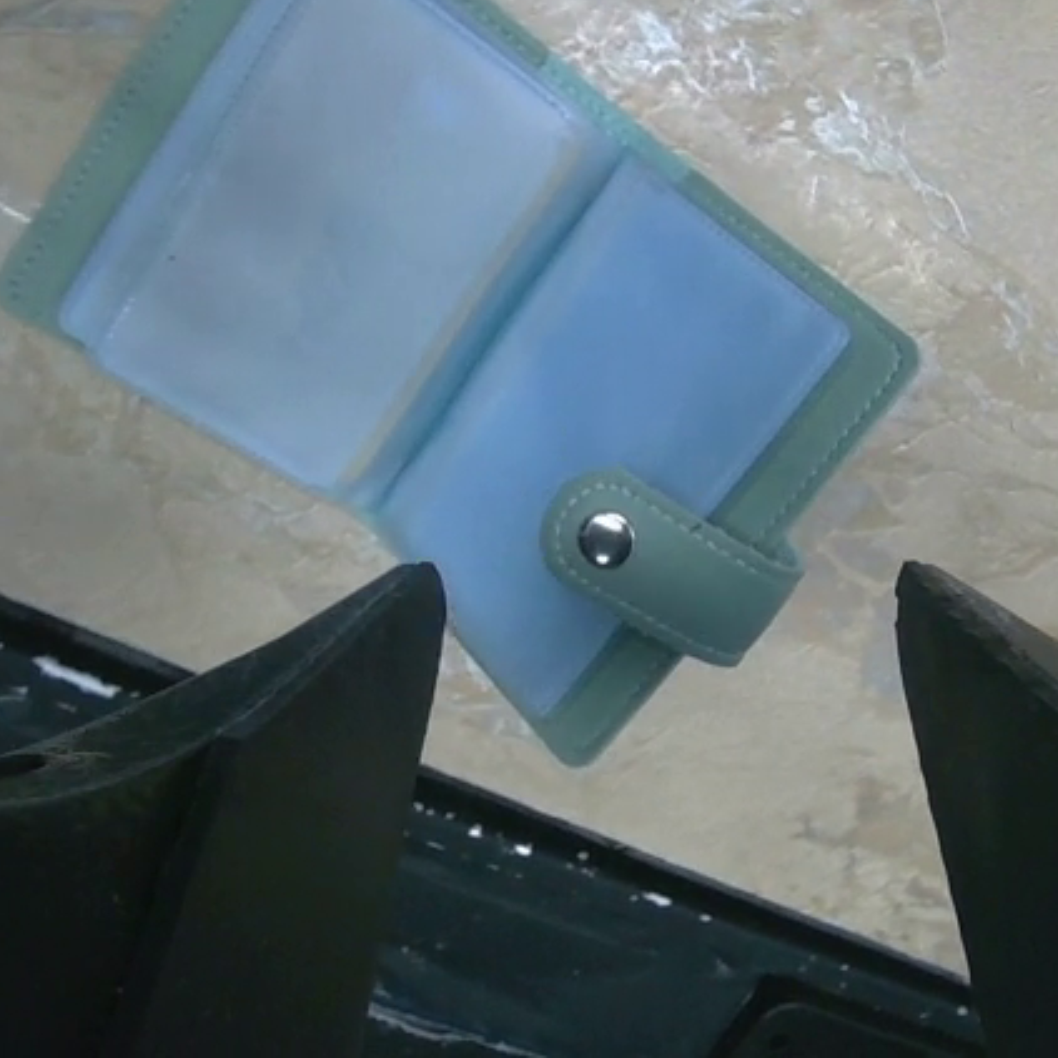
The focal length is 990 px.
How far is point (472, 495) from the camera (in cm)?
19.7
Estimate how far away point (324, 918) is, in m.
0.101
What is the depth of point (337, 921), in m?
0.105
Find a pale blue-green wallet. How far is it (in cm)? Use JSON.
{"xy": [347, 224], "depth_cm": 18.5}
